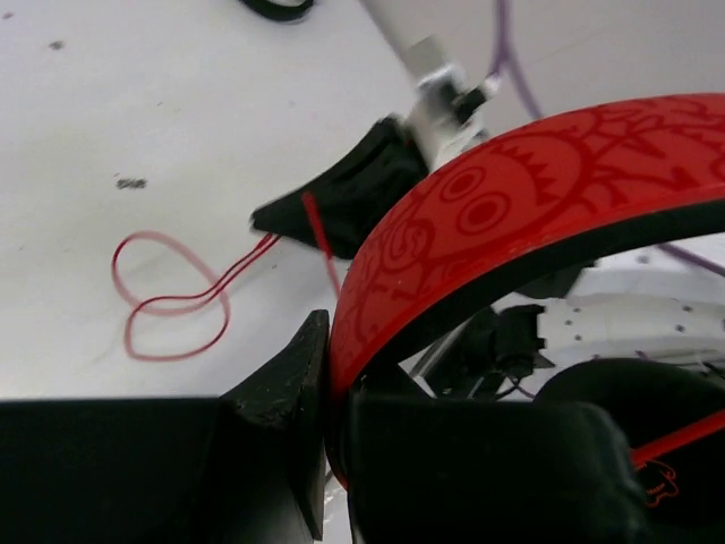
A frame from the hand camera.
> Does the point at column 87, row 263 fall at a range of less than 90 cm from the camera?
yep
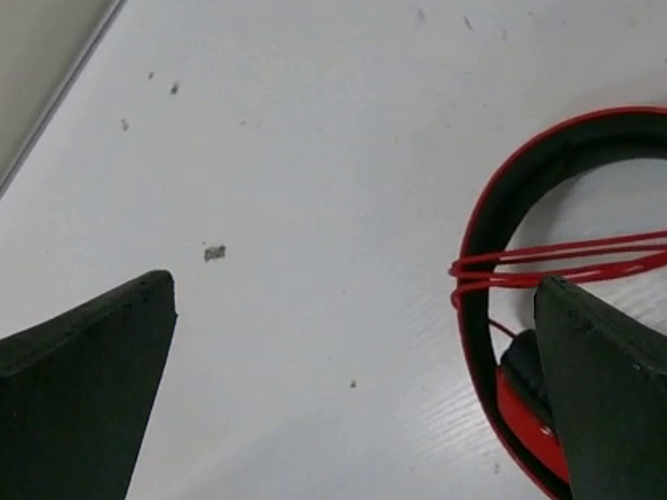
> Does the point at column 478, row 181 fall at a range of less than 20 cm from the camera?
nope
